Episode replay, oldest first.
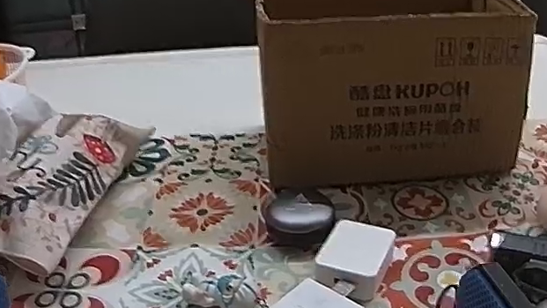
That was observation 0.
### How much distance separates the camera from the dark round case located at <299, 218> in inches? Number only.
15.3

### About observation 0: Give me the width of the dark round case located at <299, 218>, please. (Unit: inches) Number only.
2.2

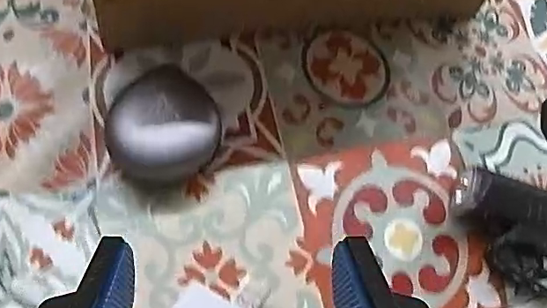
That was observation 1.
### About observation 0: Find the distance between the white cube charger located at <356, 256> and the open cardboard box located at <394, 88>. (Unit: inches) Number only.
5.5

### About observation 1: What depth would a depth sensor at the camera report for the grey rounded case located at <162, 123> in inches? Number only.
9.3

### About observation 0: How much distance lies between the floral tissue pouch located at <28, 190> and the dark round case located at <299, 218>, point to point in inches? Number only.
8.0

